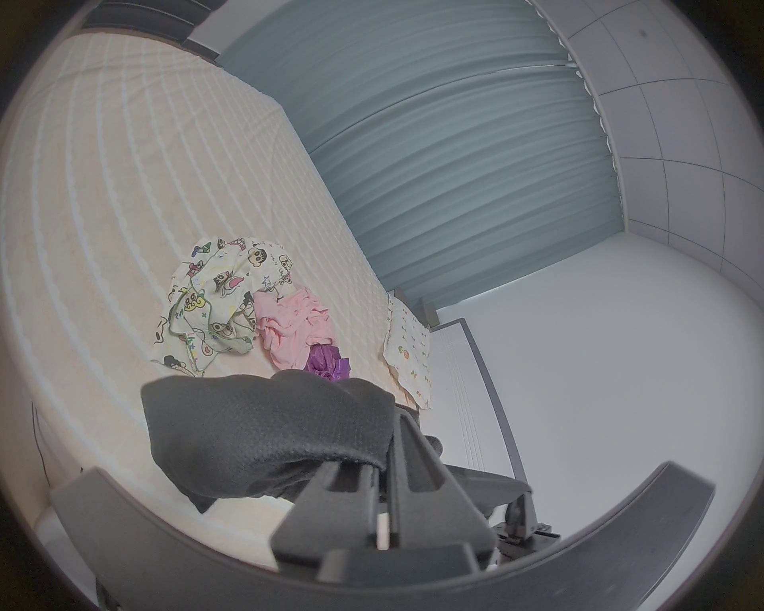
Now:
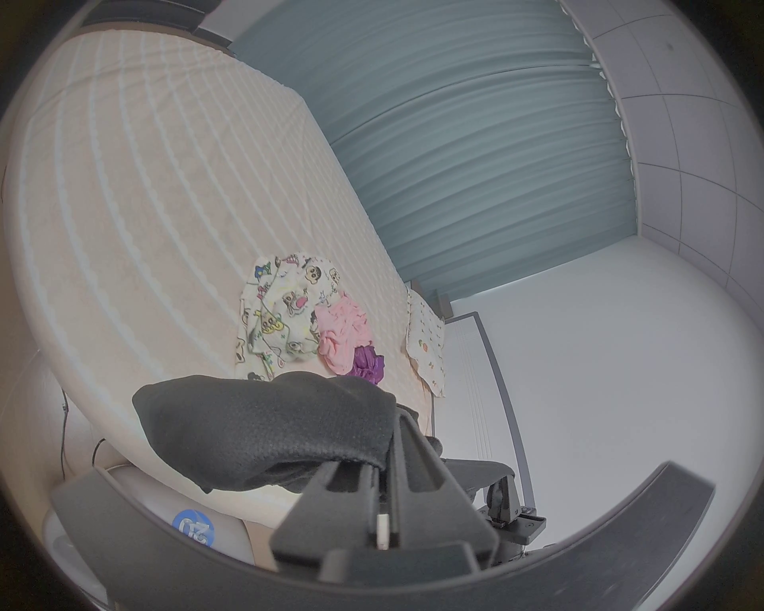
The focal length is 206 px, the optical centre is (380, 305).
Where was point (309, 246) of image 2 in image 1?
[267, 236]
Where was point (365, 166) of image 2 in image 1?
[344, 173]
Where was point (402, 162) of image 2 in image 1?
[381, 168]
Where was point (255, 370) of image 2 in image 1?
[174, 354]
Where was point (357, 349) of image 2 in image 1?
[313, 347]
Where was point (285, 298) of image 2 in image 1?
[217, 277]
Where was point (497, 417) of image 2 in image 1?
[490, 428]
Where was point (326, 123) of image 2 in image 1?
[306, 131]
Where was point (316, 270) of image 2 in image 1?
[262, 253]
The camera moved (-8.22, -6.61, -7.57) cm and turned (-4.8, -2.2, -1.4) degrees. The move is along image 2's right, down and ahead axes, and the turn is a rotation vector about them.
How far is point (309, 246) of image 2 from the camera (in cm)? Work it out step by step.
Match in image 1: (267, 236)
Lens distortion: too large to triangulate
Depth by eye ~ 60.4 cm
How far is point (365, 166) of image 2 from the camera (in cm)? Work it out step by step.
Match in image 1: (344, 173)
Lens distortion: too large to triangulate
Depth by eye ~ 142.6 cm
